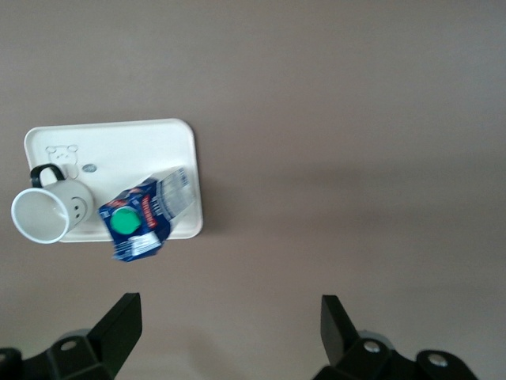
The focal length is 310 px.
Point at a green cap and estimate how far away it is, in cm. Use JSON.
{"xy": [125, 221], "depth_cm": 36.2}
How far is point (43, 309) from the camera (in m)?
0.657
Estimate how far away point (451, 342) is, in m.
0.630
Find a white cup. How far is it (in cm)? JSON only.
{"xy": [44, 213], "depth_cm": 54.2}
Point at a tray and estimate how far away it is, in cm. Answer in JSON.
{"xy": [109, 156], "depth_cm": 55.6}
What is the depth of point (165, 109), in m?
0.530
